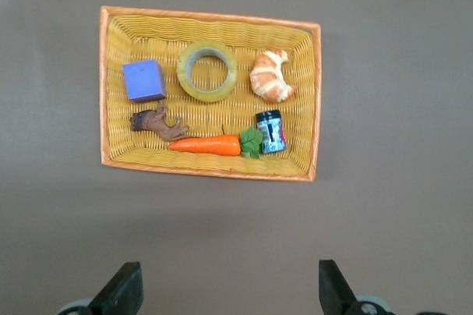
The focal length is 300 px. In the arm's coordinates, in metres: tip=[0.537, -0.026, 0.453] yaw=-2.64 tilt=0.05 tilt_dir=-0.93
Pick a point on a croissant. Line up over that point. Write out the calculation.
Croissant: at (269, 84)
Spot straight below the gripper: (244, 174)
Error right in the picture ≈ 0.047 m
Error up in the picture ≈ 0.165 m
Picture right, in the arm's axes = (cos(yaw), sin(yaw)) = (cos(-2.64), sin(-2.64)) = (-0.877, -0.481)
Picture up, in the arm's axes = (-sin(yaw), cos(yaw)) = (0.481, -0.877)
Move = error right × picture right + error up × picture up = 0.047 × (-0.877, -0.481) + 0.165 × (0.481, -0.877) = (0.038, -0.167) m
New position = tip + move = (0.537, -0.026) + (0.038, -0.167) = (0.575, -0.193) m
Length of the move = √(0.038² + (-0.167)²) = 0.171 m
Lined up to begin with (within 0.02 m)? 0.171 ≥ 0.02, so no
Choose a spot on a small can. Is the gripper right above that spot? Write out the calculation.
Small can: at (269, 121)
Spot straight below the gripper: (244, 174)
Error right in the picture ≈ 0.046 m
Error up in the picture ≈ 0.097 m
Picture right, in the arm's axes = (cos(yaw), sin(yaw)) = (cos(-2.64), sin(-2.64)) = (-0.877, -0.481)
Picture up, in the arm's axes = (-sin(yaw), cos(yaw)) = (0.481, -0.877)
Move = error right × picture right + error up × picture up = 0.046 × (-0.877, -0.481) + 0.097 × (0.481, -0.877) = (0.006, -0.107) m
New position = tip + move = (0.537, -0.026) + (0.006, -0.107) = (0.543, -0.133) m
Length of the move = √(0.006² + (-0.107)²) = 0.107 m
Lined up (within 0.02 m)? 0.107 ≥ 0.02, so no
